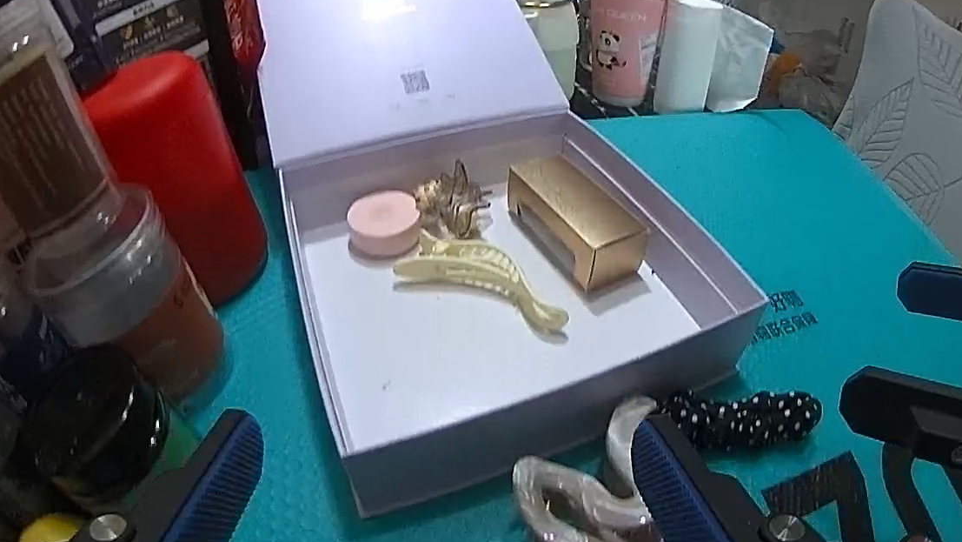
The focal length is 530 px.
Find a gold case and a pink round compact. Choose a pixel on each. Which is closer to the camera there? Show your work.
Gold case: at (580, 223), depth ≈ 31.1 cm
Pink round compact: at (384, 224), depth ≈ 34.4 cm
Compare the depths: 31.1 < 34.4
Answer: gold case
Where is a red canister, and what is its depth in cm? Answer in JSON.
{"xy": [175, 170], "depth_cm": 26.9}
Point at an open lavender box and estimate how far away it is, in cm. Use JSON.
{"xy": [558, 392], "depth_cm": 20.9}
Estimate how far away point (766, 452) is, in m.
0.231
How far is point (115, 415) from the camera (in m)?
0.180
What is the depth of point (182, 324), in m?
0.247
